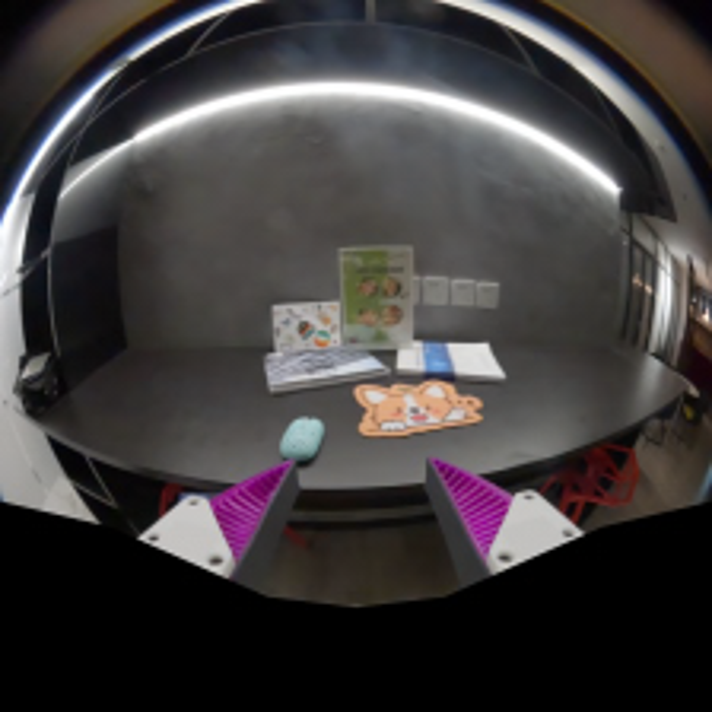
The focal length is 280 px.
- Tell me: the small pale teal mouse or pixel x=122, y=357, which is nearer the camera? It may not be in the frame, in which case answer none.
- The small pale teal mouse.
- Which is at a greater distance from the camera, pixel x=405, y=398 or pixel x=554, y=341?
- Pixel x=554, y=341.
- is there an orange patterned mouse mat here
- Yes.
- Where in the image can you see the dark table? It may not be in the frame, in which case answer none.
- x=192, y=408
- Looking at this photo, what's the depth of pixel x=163, y=427?
- 0.45 m.
- The upright green-and-white card is how far from the camera? It may not be in the frame, in which case answer none.
- 0.81 m.
